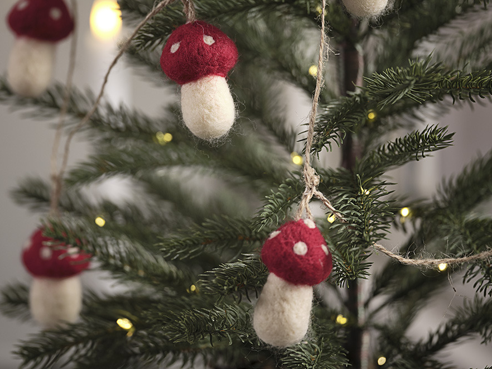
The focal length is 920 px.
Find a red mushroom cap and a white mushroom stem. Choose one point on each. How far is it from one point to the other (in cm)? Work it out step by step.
Red mushroom cap: at (197, 53), depth ~ 49.0 cm
White mushroom stem: at (283, 312), depth ~ 46.4 cm
Gap in the image plane ~ 14.1 cm
Depth gap = 49.0 - 46.4 = 2.6 cm
Distance = sqrt(gap in the image plane**2 + depth gap**2) = sqrt(14.1**2 + 2.6**2) = 14.3 cm
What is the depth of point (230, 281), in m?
0.502
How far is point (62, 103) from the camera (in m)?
0.696
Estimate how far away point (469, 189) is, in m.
0.608
